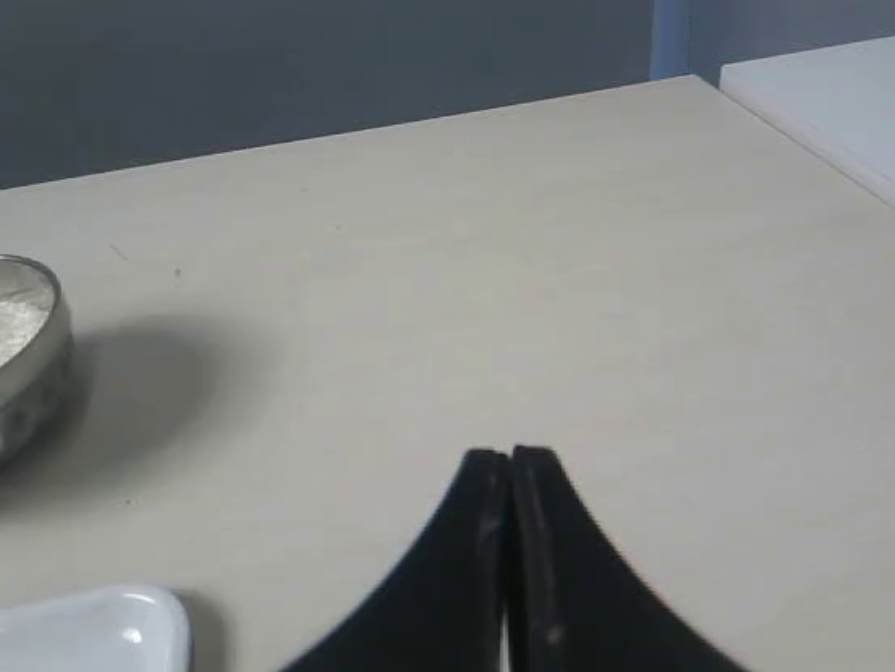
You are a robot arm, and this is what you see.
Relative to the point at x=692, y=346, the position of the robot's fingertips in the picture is lower.
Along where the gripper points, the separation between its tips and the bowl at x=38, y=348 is 21.1 centimetres.
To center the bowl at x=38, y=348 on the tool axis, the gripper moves 19.8 centimetres left and 6.9 centimetres down.
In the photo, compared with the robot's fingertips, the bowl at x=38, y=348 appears higher.
